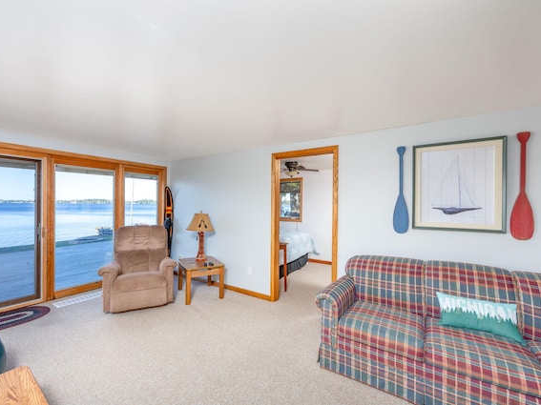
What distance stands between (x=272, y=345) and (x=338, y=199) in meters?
1.83

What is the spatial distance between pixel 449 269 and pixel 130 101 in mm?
3202

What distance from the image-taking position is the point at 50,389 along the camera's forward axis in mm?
1873

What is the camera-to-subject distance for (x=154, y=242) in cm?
393

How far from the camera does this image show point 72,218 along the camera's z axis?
3.89 meters

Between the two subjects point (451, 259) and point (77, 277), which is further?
point (77, 277)

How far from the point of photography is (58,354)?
7.56 feet

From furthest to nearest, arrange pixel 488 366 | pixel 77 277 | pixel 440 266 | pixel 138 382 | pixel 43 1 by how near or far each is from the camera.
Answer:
pixel 77 277 → pixel 440 266 → pixel 138 382 → pixel 488 366 → pixel 43 1

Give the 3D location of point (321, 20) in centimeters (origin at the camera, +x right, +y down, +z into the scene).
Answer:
(24, -88, 122)

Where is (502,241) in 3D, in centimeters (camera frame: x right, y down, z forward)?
(212, 36, 238)

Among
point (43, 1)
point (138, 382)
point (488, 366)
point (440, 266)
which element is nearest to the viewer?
point (43, 1)

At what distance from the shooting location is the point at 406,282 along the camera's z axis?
2414mm

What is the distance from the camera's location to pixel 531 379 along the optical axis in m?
1.52

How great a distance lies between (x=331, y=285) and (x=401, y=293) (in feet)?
2.14

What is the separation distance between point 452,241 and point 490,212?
1.37 ft

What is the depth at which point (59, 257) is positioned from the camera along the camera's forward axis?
12.3ft

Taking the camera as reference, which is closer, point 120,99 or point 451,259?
point 120,99

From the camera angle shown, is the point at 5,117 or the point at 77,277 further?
the point at 77,277

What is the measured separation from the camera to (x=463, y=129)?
8.36ft

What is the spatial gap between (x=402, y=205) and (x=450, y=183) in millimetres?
481

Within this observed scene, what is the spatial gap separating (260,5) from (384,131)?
2.26 metres

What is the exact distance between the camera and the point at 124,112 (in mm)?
2445

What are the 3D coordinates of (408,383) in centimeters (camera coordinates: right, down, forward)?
(100, 132, 187)
